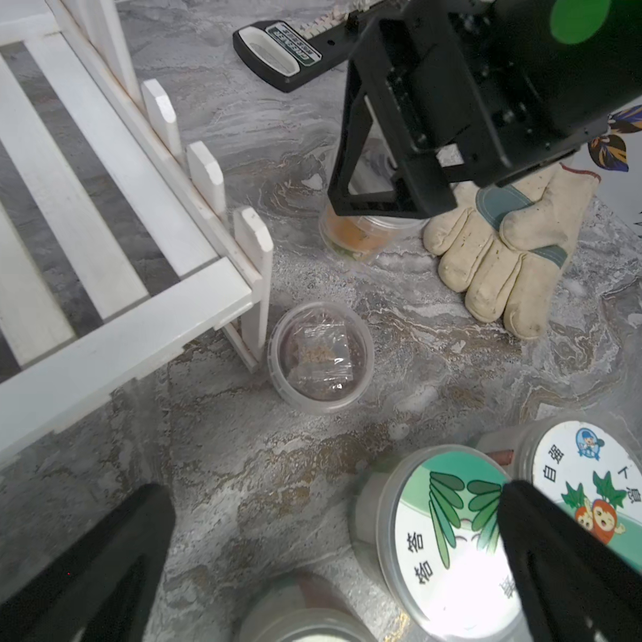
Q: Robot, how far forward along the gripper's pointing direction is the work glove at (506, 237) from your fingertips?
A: 28.5 cm.
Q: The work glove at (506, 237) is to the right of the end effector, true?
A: Yes.
